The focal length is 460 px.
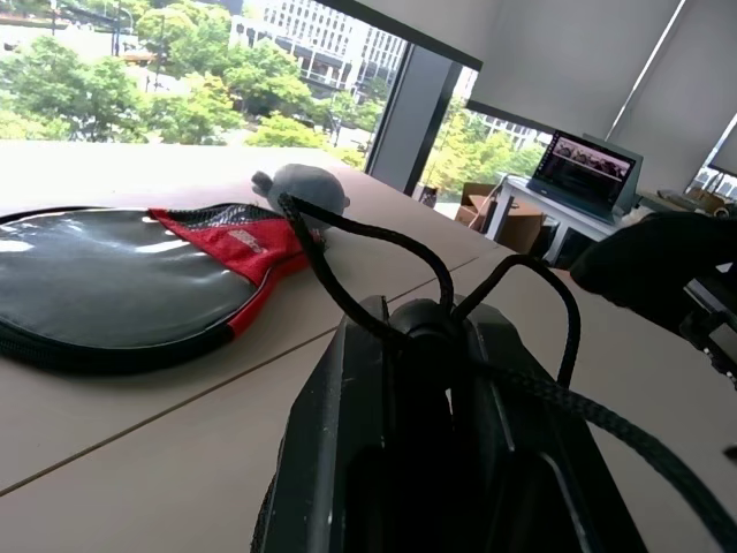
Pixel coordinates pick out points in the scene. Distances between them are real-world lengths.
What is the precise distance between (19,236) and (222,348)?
0.167 m

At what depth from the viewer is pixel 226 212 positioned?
0.436 metres

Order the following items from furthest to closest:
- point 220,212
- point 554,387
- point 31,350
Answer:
point 220,212, point 31,350, point 554,387

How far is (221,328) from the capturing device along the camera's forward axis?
0.298 meters

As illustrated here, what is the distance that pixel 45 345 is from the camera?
24.0 cm

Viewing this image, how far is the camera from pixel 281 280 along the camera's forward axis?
0.398m

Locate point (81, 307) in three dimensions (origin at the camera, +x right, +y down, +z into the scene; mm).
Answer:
(-172, 16, 271)

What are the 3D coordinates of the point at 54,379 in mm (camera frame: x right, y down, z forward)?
(-166, 53, 238)

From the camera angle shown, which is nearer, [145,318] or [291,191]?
[145,318]

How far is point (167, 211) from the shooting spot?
0.401 m

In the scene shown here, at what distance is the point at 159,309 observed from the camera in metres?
0.292

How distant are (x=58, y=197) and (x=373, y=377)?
45.1cm

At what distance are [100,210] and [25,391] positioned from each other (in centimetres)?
20.2

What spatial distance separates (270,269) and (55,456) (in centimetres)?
19.9

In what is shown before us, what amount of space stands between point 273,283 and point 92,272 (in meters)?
0.126

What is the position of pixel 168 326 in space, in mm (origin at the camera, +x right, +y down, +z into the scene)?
(-124, 29, 282)

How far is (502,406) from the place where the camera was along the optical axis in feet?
0.203

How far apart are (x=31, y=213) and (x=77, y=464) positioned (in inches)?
9.36

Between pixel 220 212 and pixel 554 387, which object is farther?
pixel 220 212

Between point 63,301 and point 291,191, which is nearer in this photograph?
point 63,301

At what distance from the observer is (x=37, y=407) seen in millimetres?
222

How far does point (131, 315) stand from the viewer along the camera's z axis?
278 millimetres

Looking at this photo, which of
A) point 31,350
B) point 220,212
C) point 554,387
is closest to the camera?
point 554,387
